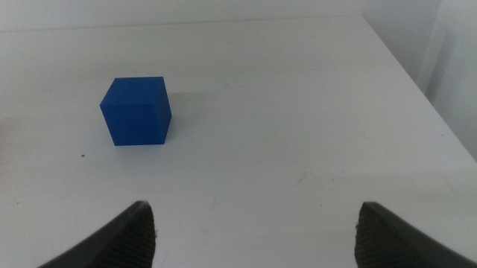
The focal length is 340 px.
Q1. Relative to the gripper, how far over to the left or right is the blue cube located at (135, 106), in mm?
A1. Just about 104mm to the left.

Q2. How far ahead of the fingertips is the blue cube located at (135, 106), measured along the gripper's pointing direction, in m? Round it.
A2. 0.20m ahead.

